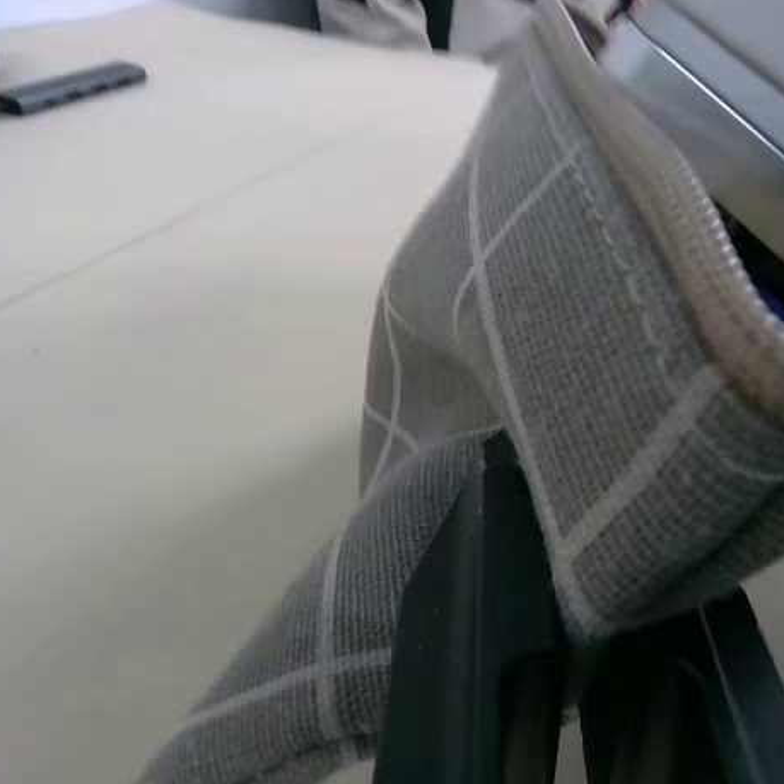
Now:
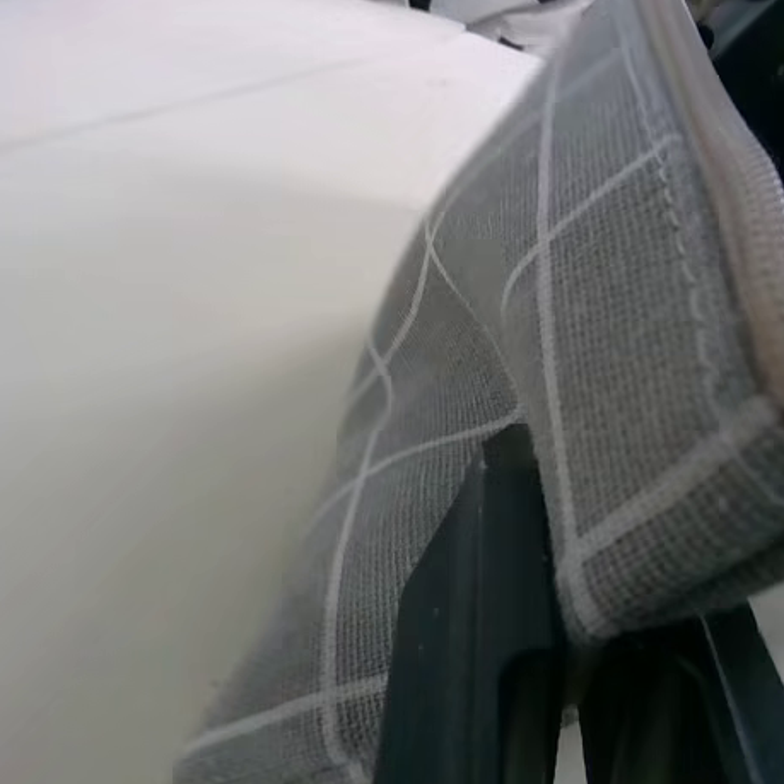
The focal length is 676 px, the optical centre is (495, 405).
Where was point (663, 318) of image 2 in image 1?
moved
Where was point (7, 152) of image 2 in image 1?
[75, 273]
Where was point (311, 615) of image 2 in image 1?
on the gripper
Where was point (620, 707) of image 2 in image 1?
on the gripper
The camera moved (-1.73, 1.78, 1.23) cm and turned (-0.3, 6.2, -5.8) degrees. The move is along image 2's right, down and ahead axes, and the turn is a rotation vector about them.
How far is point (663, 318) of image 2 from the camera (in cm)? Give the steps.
Same point in image 1: it moved, so can't triangulate
Estimated depth ~ 6.4 cm
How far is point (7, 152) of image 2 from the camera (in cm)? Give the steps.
Same point in image 1: (75, 273)
Lens distortion: small
Corrected for the turn = (75, 273) rotated by (0.3, -6.2, 5.8) degrees = (-17, 210)
Disparity in y = 210 - 152 = 58 px
Pixels from centre = 210 - 405 = -195 px
Depth = (focal length * move down - pixels from centre * move ahead) / disparity = (676 * 1.78 - (-195) * 1.23) / 58 = (1203.28 - (-239.85)) / 58 = 1443.13 / 58 = 24.9 cm
